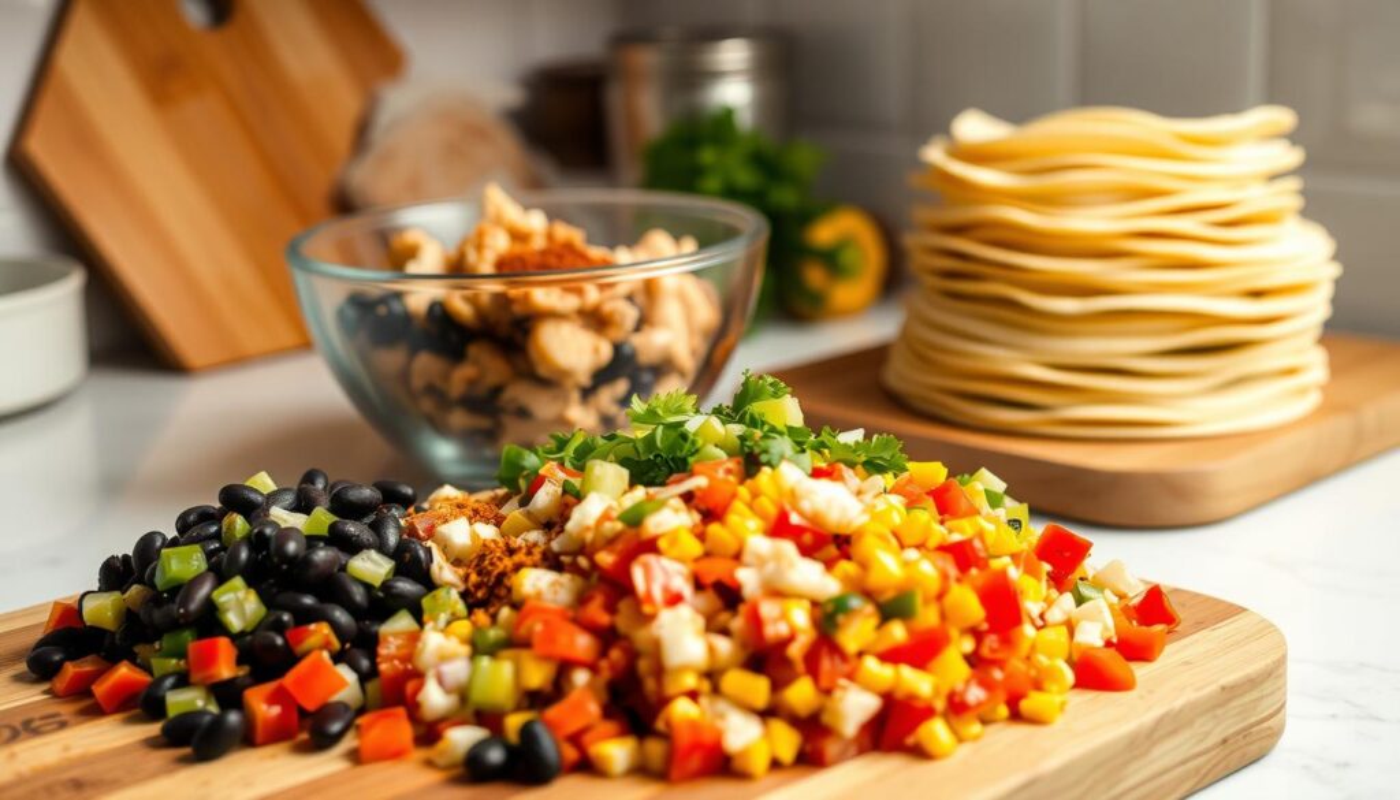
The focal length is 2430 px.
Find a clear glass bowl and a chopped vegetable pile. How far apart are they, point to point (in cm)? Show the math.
Clear glass bowl: at (527, 320), depth ≈ 97.4 cm
Chopped vegetable pile: at (617, 611), depth ≈ 76.9 cm
Gap in the image plane ≈ 10.8 cm
Depth gap = 97.4 − 76.9 = 20.5 cm
Total distance = √(gap in the image plane² + depth gap²) = √(10.8² + 20.5²) = 23.2 cm
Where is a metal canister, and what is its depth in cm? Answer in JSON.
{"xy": [692, 84], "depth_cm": 132.1}
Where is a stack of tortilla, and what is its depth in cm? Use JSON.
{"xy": [1113, 275], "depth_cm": 97.9}
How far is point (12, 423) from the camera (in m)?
1.154
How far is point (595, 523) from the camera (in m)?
0.792
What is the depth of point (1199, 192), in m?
0.983
